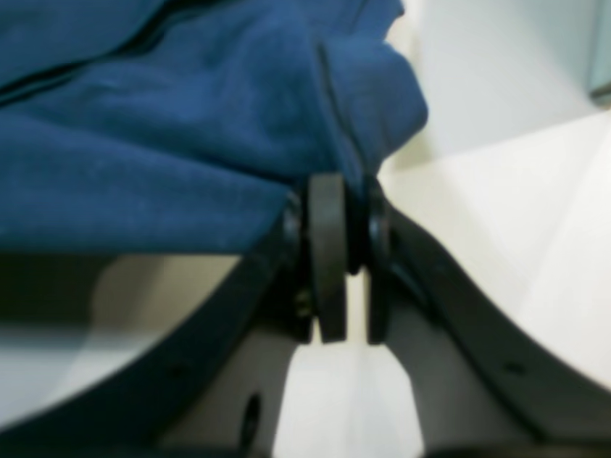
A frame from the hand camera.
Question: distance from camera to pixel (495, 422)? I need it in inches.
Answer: About 2.0 inches

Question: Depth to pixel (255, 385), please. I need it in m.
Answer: About 0.075 metres

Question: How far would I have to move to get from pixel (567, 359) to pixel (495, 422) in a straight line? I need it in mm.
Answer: About 241 millimetres

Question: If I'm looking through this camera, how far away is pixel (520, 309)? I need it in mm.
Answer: About 233 millimetres

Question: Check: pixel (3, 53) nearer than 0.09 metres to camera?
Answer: No

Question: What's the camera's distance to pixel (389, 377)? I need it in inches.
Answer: About 8.5 inches

